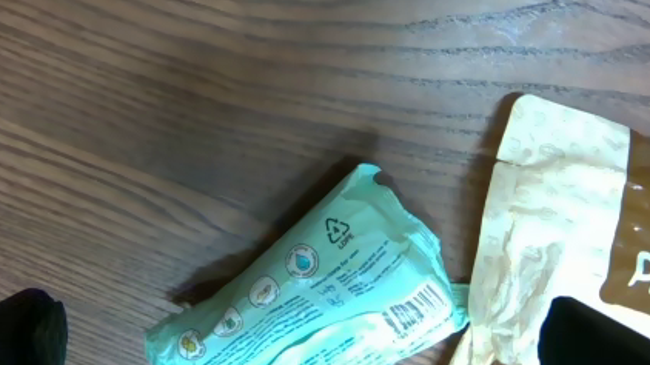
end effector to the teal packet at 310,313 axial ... 7.4 centimetres
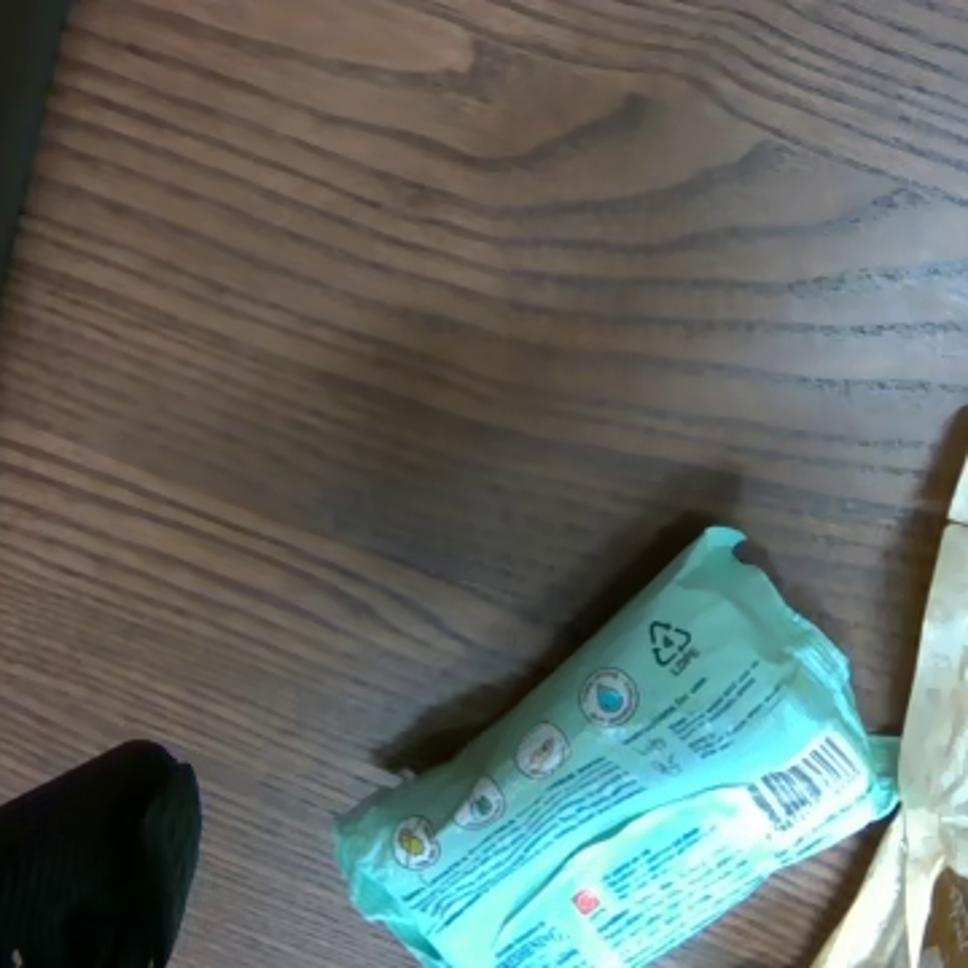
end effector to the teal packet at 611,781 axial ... 7.6 centimetres
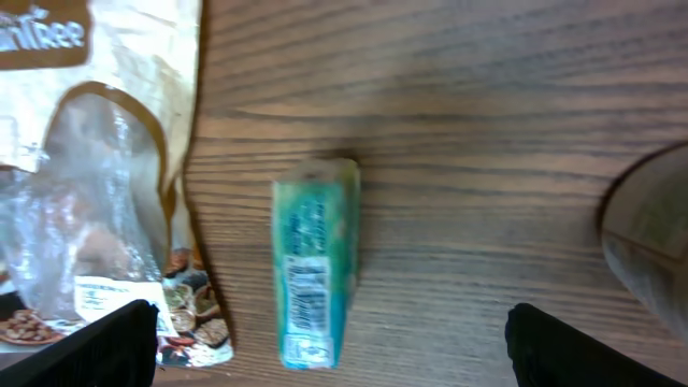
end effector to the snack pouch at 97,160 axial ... 8.3 centimetres
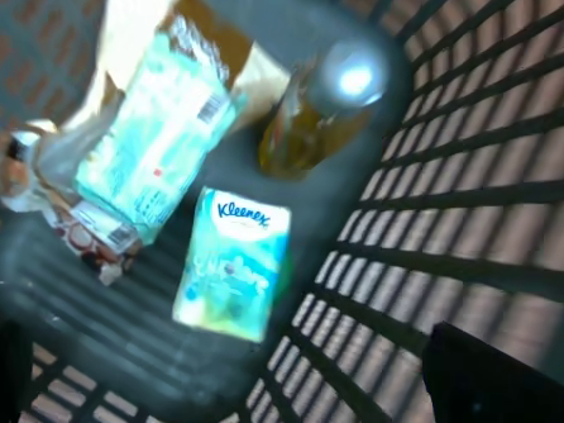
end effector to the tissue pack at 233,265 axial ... 11.1 centimetres
